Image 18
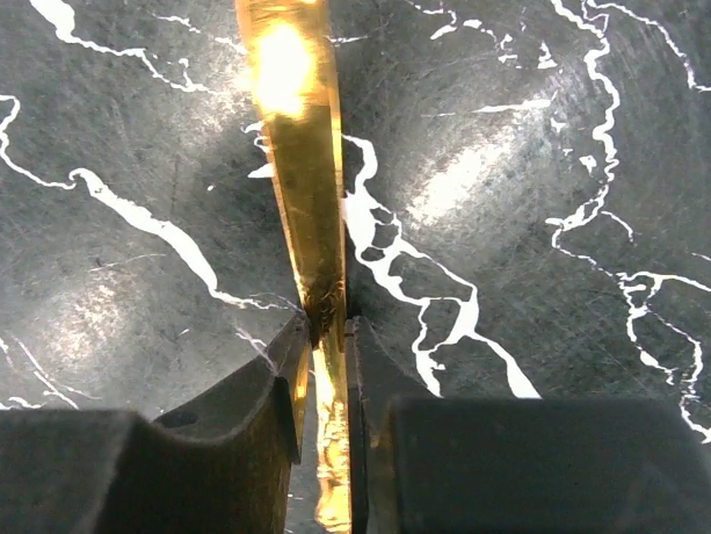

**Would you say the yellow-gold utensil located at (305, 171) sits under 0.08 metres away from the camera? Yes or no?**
No.

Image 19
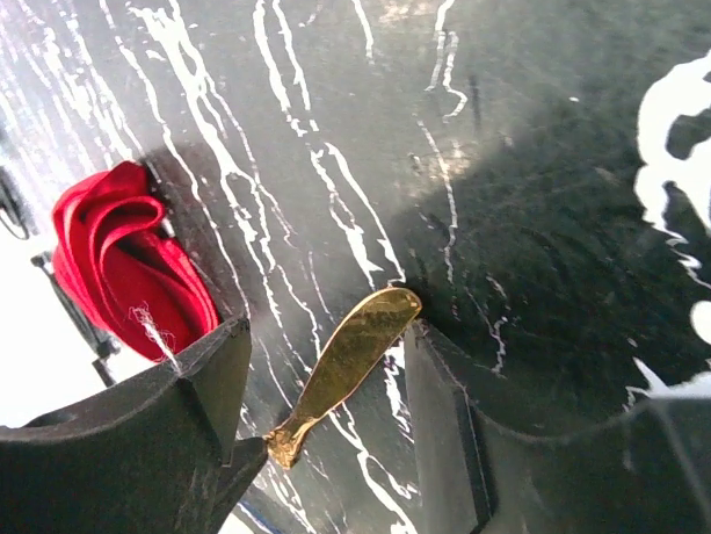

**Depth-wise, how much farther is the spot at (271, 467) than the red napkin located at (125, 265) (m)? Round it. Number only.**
0.09

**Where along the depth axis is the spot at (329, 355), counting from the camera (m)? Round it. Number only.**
0.17

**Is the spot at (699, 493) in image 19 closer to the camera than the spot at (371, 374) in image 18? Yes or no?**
Yes.

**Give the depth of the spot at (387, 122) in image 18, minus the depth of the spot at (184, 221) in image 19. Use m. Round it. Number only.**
-0.12

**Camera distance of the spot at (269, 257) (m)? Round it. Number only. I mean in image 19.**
0.20

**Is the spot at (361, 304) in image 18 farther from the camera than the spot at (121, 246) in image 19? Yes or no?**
No.

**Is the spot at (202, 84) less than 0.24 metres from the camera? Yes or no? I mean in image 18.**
Yes.

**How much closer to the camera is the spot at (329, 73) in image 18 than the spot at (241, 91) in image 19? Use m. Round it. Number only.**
0.04

